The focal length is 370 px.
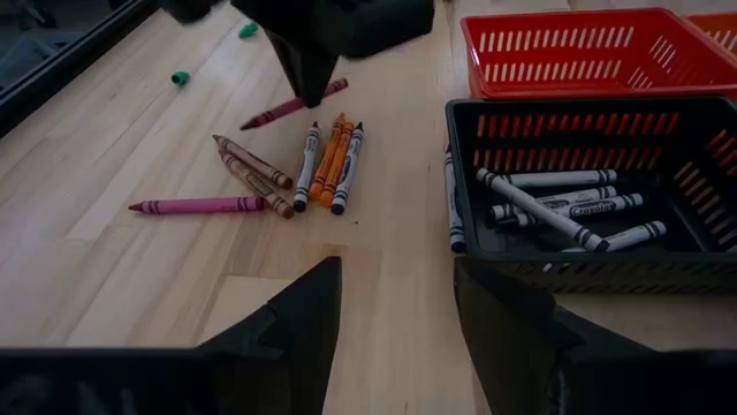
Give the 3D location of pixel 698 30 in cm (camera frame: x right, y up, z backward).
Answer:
(21.4, 11.8, -24.2)

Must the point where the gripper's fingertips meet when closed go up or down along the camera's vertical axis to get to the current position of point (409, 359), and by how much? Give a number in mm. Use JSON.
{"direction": "down", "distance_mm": 51}

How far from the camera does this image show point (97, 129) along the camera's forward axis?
1.049 ft

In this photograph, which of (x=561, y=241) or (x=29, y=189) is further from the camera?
(x=29, y=189)

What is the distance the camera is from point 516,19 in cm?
28.5

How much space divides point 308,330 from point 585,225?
208 mm

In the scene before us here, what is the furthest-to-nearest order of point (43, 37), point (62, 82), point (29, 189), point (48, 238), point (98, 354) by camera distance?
point (43, 37) > point (62, 82) > point (29, 189) > point (48, 238) > point (98, 354)

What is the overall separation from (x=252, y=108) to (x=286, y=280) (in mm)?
183

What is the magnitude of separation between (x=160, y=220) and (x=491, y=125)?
220 millimetres

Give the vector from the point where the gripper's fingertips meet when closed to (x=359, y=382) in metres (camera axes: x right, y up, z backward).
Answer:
(-0.015, -0.060, -0.061)

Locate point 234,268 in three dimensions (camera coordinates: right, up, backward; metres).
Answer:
(-0.080, -0.033, -0.217)

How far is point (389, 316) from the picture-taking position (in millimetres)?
192

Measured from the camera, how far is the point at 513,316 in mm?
73

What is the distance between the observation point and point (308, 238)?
0.23m

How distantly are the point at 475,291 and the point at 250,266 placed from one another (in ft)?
0.52

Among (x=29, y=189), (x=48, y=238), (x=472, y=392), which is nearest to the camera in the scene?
(x=472, y=392)

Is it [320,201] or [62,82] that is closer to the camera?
[320,201]

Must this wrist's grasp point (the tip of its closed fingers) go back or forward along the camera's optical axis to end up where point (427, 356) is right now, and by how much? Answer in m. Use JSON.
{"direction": "forward", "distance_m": 0.067}

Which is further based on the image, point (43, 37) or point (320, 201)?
point (43, 37)

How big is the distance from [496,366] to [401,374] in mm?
102

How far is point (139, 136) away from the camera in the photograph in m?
0.31

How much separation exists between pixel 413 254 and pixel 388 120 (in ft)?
0.43

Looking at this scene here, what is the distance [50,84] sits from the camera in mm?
365

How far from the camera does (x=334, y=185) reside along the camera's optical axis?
9.72 inches

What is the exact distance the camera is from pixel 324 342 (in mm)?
79

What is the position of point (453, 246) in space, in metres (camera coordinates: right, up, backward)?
(0.046, -0.020, -0.212)

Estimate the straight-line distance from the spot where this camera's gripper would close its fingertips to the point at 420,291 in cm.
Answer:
9.5
